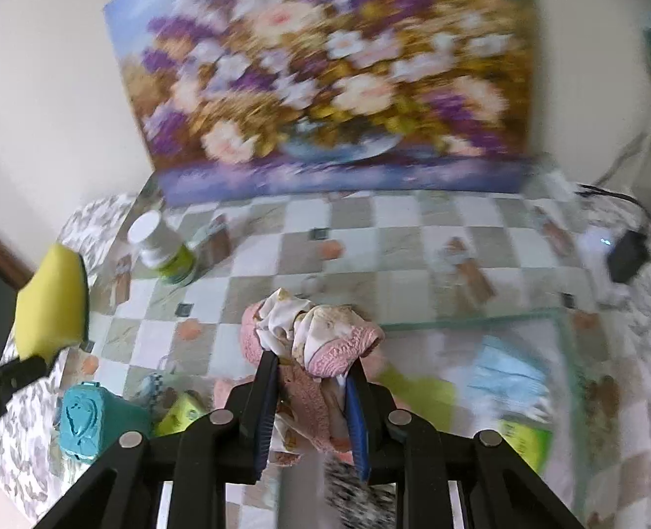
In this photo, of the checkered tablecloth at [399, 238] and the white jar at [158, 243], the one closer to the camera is the white jar.
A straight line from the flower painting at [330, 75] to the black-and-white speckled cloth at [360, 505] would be forty-seven centimetres long.
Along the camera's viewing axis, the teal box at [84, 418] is nineteen centimetres out.
